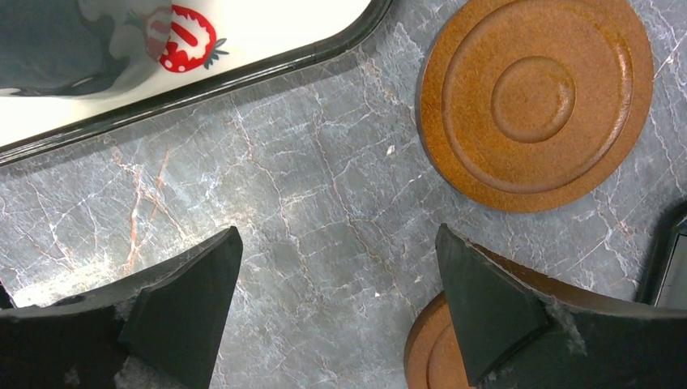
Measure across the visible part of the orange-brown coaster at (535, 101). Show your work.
Actual size ≈ 10.8 cm
Edges: (419, 106), (648, 106)
Size in the image = 648 − 419 = 229 px
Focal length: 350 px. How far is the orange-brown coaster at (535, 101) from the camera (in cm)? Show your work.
Depth = focal length × actual size / size in the image = 350 × 10.8 / 229 = 16.5 cm
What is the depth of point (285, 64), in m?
0.15
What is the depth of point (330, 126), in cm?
17.6
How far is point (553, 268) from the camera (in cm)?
19.3
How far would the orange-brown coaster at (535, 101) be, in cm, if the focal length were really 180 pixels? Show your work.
Depth = focal length × actual size / size in the image = 180 × 10.8 / 229 = 8.5 cm
